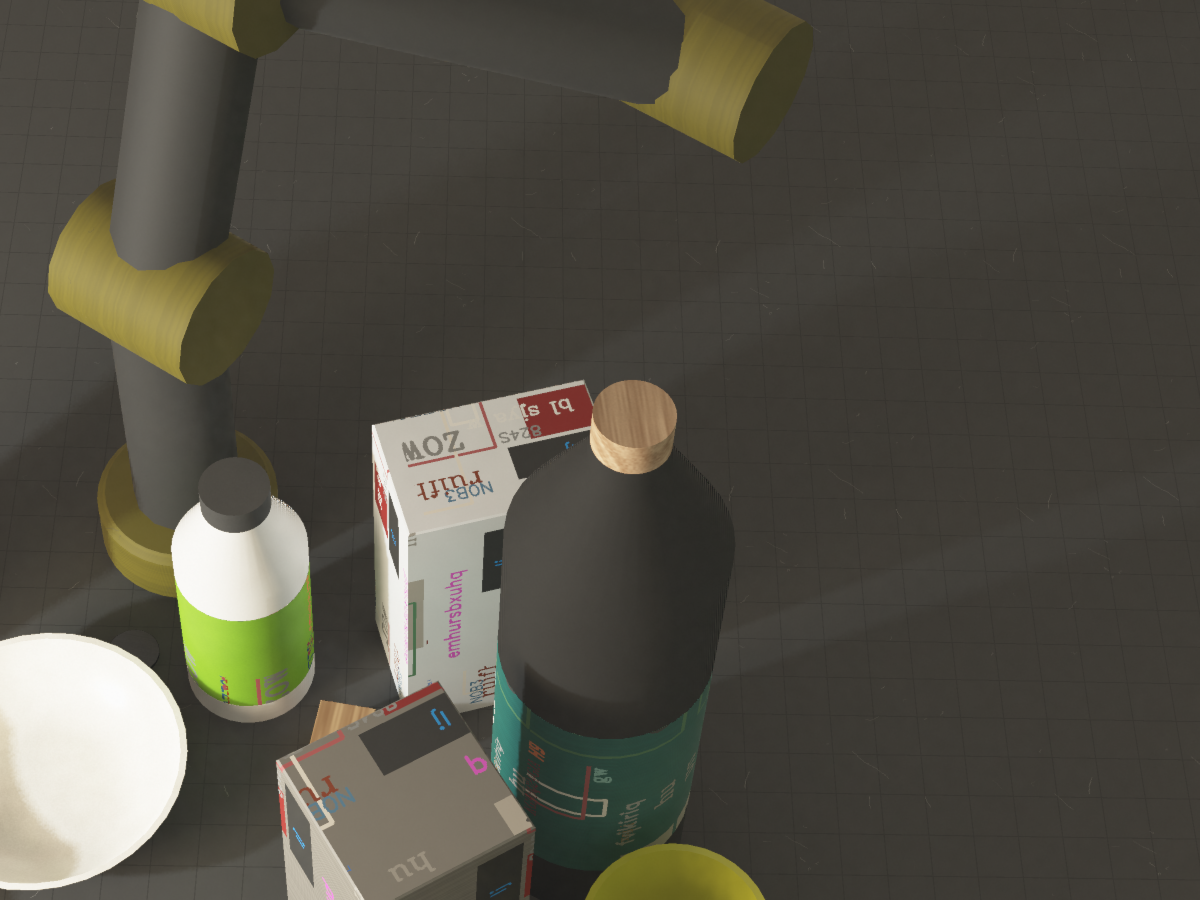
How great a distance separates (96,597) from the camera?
3.968 feet

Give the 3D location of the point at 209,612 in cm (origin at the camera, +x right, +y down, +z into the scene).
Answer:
(-16.8, 7.0, 110.2)

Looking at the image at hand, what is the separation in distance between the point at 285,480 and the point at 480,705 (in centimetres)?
16.0

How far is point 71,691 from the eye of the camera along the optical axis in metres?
1.167

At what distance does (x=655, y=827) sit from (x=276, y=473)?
292mm

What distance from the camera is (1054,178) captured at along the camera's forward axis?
140.4cm

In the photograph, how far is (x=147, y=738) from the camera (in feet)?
3.784

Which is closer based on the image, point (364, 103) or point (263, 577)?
point (263, 577)

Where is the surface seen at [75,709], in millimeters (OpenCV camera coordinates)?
(-239, 118, 1167)

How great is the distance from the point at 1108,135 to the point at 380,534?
526 millimetres

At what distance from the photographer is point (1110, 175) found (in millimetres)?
1408

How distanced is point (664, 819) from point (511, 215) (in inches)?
15.88

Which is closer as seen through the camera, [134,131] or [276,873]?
[134,131]

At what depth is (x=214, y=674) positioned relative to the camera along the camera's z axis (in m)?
1.146

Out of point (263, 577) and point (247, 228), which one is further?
point (247, 228)

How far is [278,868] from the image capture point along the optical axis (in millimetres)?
1134

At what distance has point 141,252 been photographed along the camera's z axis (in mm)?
1045
